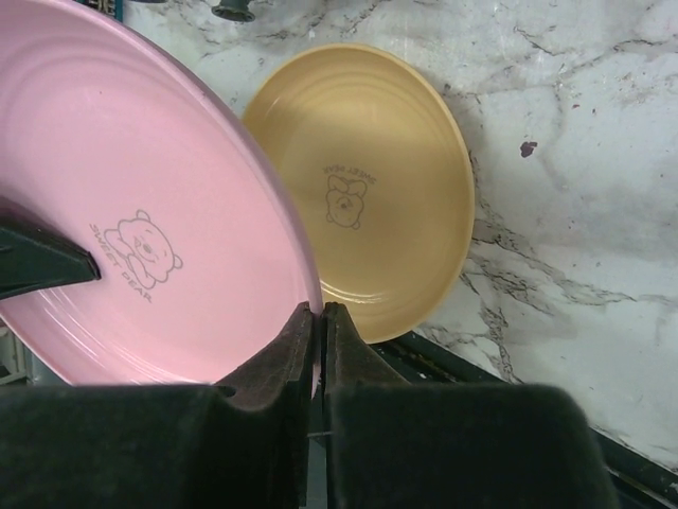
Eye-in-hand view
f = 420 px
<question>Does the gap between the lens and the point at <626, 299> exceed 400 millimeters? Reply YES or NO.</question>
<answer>NO.</answer>
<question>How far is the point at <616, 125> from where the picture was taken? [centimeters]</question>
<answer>~20.5 centimeters.</answer>
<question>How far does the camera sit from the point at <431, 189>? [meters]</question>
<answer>~0.260 meters.</answer>
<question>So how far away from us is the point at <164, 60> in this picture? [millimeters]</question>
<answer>~114 millimeters.</answer>
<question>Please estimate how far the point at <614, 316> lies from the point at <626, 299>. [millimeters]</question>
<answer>~11 millimeters.</answer>
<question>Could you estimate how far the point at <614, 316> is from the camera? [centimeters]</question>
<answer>~22.4 centimeters.</answer>
